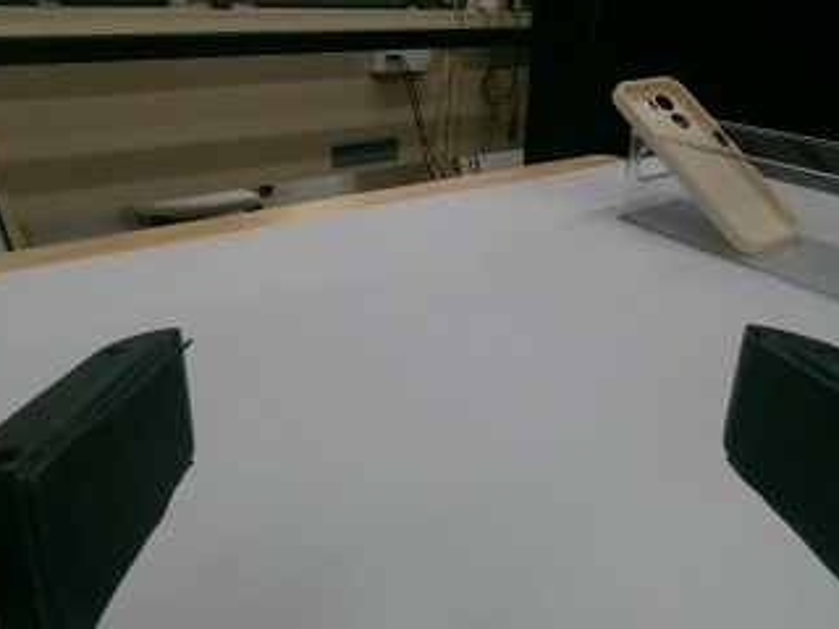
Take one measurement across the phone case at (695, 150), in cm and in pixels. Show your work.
Physical span ~ 17.4 cm
Endpoints: (635, 81), (778, 246)
Apparent span = sqrt((778 - 635)**2 + (246 - 81)**2) = 218 px
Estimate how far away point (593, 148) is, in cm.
144.3
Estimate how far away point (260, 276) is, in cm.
37.5
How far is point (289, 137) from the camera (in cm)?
149.8
